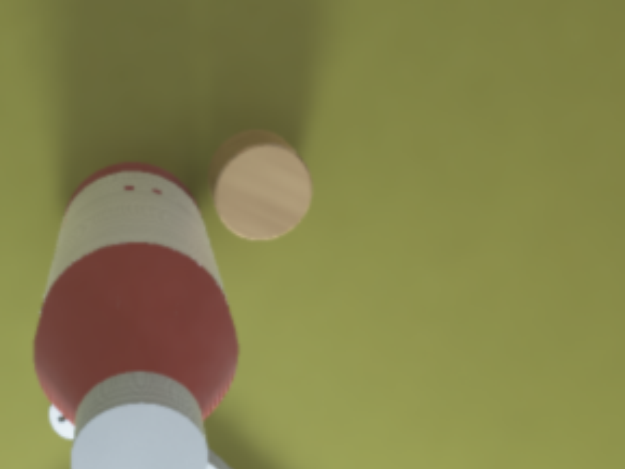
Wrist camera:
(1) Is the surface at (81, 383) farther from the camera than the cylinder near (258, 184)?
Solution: nope
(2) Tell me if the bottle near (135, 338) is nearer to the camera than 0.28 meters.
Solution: yep
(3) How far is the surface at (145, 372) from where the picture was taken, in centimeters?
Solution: 15.2 centimeters
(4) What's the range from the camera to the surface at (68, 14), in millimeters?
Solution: 251 millimeters
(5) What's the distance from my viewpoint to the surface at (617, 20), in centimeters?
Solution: 30.4 centimeters
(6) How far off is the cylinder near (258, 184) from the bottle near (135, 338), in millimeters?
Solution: 111 millimeters
